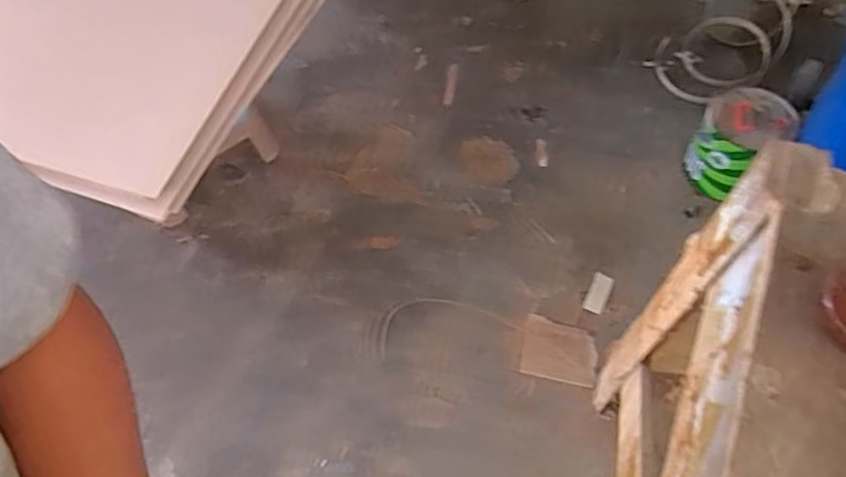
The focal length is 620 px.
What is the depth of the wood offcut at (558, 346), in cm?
135.0
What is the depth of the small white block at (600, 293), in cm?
141.2
